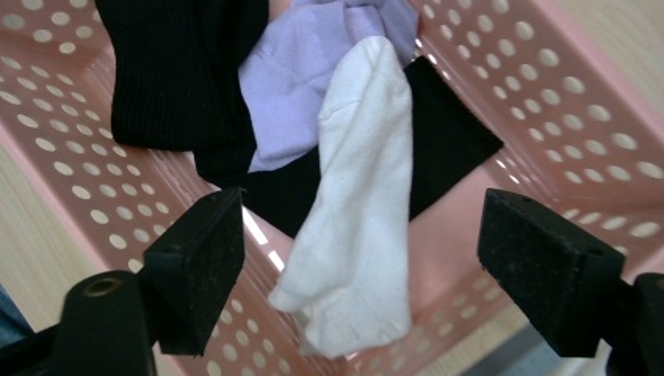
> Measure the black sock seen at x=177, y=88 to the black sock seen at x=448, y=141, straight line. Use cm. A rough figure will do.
16
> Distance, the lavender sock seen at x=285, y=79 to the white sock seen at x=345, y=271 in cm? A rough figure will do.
12
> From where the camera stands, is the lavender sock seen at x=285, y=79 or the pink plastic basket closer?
pink plastic basket
